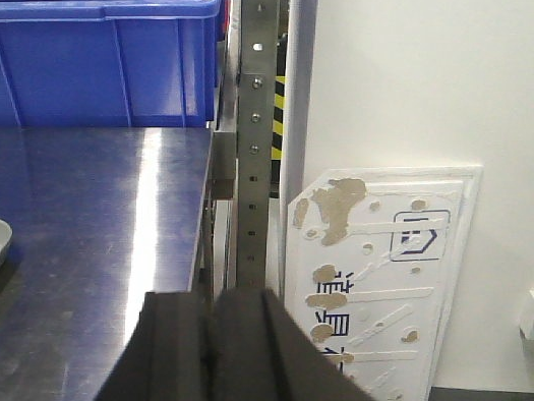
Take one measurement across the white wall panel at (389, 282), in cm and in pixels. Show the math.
True size: about 31.3 cm
Edge pixels: (287, 259), (451, 297)
Size in the image = sqrt((451 - 287)^2 + (297 - 259)^2) = 168 px
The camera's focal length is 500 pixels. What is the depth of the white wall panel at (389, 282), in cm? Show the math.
Distance = focal length * true size / size in the image = 500 * 31.3 / 168 = 93.2 cm
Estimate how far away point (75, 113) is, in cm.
59.8
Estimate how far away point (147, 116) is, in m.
0.590
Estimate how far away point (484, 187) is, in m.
0.833
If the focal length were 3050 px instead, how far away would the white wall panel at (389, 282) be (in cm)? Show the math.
Distance = focal length * true size / size in the image = 3050 * 31.3 / 168 = 568.2 cm
